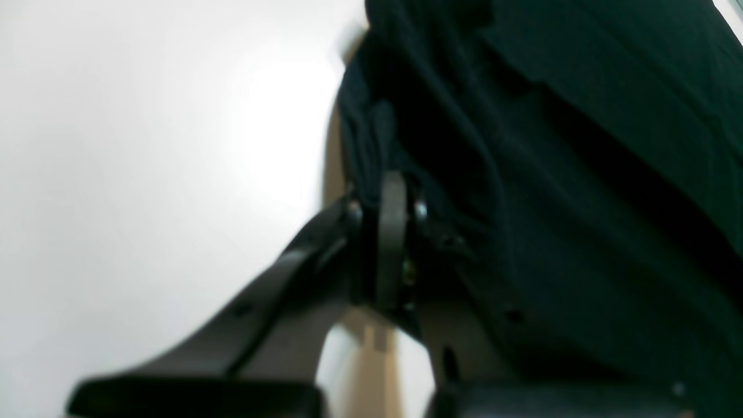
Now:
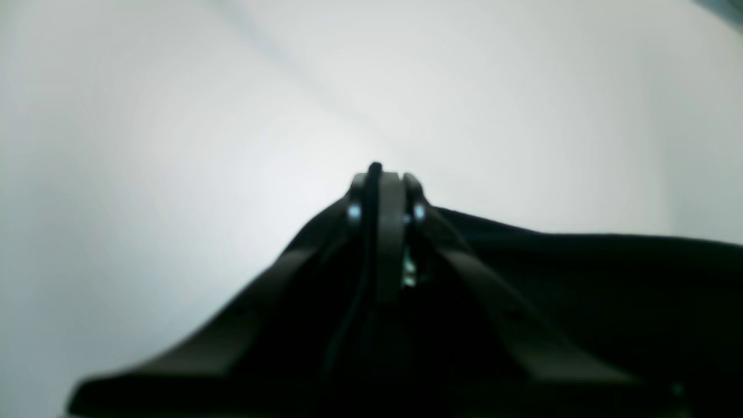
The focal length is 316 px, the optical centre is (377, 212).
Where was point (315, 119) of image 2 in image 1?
out of view
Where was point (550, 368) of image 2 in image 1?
on the gripper
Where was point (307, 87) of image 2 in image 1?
out of view
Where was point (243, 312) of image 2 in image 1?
on the gripper
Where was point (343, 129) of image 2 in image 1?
out of view
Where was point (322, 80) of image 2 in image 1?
out of view
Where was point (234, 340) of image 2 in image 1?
on the gripper
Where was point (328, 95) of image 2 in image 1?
out of view
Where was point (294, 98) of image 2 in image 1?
out of view
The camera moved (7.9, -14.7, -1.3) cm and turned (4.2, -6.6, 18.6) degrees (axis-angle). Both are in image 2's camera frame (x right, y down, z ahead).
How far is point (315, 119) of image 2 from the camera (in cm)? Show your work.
Same point in image 1: out of view, so can't triangulate
Estimated depth ≈ 20.7 cm
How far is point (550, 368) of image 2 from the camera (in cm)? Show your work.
Same point in image 1: it moves with the camera, so can't triangulate
Estimated depth ≈ 5.2 cm
